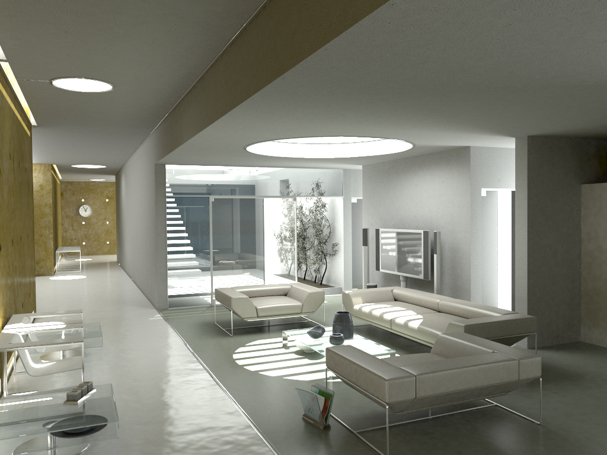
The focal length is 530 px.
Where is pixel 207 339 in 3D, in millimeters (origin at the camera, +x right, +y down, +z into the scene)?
(-1340, 1573, 7360)

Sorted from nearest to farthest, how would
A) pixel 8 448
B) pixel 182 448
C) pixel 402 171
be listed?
pixel 8 448 → pixel 182 448 → pixel 402 171

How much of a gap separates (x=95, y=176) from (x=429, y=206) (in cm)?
1609

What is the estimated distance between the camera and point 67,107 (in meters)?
7.49

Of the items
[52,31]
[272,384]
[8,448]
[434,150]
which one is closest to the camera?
[8,448]

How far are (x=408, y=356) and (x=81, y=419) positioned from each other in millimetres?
2778

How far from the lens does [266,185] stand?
1056cm

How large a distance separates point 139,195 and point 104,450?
29.8 feet

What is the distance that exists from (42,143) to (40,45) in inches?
281

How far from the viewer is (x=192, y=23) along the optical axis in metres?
4.27

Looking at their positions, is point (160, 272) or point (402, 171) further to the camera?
point (160, 272)

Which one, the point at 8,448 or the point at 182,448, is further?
the point at 182,448

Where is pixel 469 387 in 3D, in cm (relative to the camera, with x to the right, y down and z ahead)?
(126, 122, 398)

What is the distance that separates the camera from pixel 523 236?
6.70 m

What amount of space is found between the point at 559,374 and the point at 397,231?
3.82 metres

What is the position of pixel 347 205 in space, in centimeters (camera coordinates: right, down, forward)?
(95, -46, 1129)

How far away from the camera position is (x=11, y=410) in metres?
3.93

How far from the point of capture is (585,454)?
3767 mm

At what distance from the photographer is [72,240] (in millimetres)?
23003

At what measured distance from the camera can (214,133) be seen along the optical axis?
20.1 ft

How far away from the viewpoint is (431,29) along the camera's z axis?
2.73 m

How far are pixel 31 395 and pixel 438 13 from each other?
4109 millimetres

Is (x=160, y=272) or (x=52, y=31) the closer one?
(x=52, y=31)
